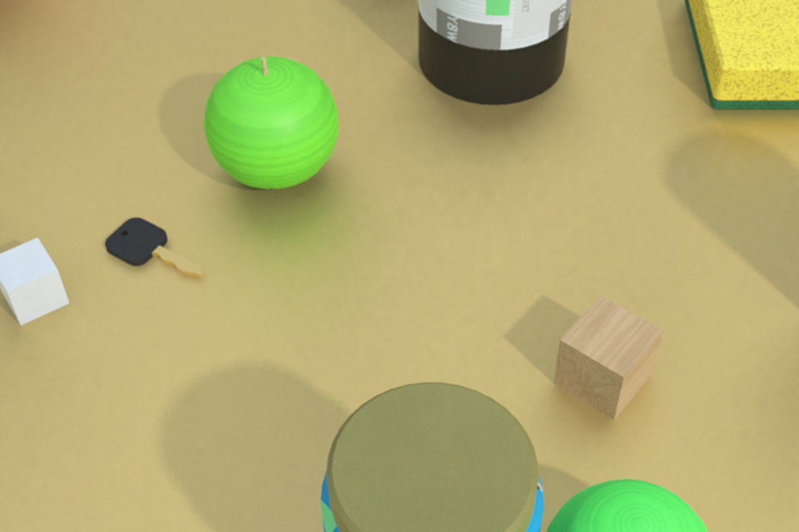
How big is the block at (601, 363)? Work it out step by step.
Actual size ≈ 4.6 cm
Opposite edges: (580, 398), (632, 313)
Size in pixels = √((632 − 580)² + (398 − 313)²) = 100 px
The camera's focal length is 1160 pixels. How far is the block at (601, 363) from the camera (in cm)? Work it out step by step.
Distance = focal length × actual size ÷ size in pixels = 1160 × 4.6 ÷ 100 = 53.4 cm
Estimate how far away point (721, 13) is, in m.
0.673
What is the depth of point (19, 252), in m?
0.564
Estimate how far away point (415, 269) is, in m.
0.587
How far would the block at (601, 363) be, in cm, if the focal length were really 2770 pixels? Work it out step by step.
Distance = focal length × actual size ÷ size in pixels = 2770 × 4.6 ÷ 100 = 127.4 cm
